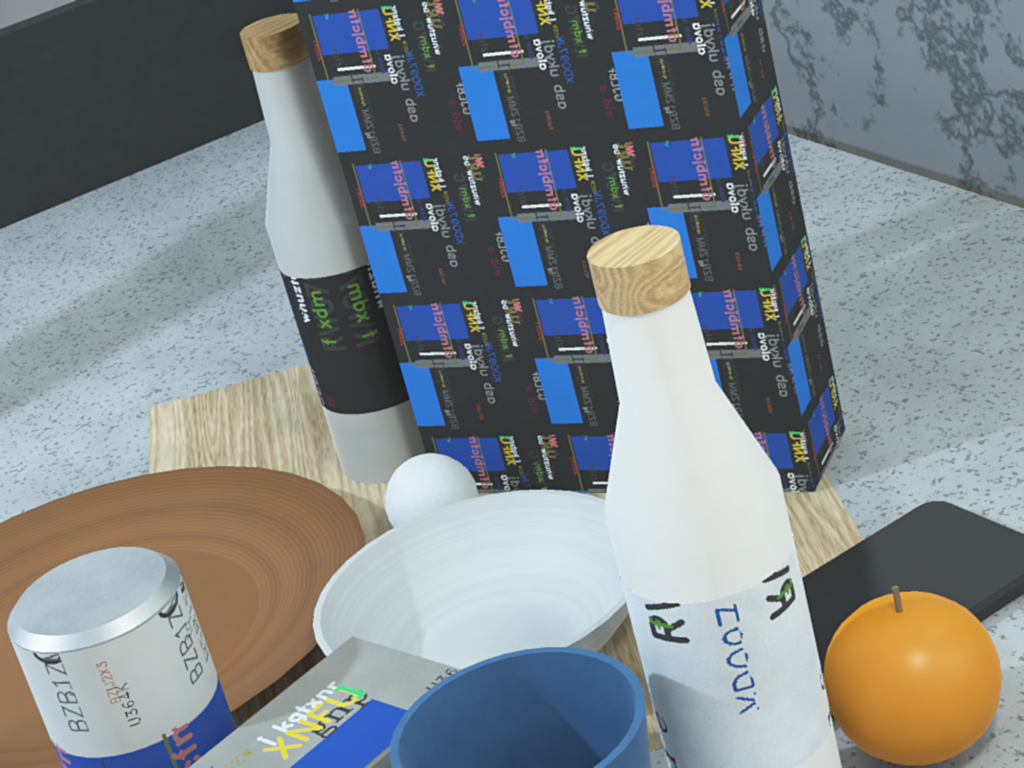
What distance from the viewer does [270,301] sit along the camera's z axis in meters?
1.344

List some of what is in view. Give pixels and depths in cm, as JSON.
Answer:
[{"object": "bottle", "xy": [702, 534], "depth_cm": 71.5}]

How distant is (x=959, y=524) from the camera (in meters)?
0.928

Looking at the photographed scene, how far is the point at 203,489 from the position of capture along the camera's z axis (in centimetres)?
110.7

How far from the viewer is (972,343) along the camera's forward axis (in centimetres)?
108.4

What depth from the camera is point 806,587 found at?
0.913 m

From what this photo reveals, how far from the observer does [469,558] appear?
3.219 feet

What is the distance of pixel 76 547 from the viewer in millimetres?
1099

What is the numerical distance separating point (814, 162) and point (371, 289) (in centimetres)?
38.3

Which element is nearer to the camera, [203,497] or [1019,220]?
[203,497]

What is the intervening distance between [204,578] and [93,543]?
8.0 centimetres

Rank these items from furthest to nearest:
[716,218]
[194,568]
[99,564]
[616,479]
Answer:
[194,568] > [716,218] > [99,564] > [616,479]

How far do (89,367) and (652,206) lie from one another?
0.488 m

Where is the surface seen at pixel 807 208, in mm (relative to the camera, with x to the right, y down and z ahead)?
(170, -101, 1276)

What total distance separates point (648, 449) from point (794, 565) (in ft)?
0.231

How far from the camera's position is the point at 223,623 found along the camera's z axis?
3.308ft

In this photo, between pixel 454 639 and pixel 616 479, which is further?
pixel 454 639

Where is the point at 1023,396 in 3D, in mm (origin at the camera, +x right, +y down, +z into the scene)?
(237, 6, 1026)
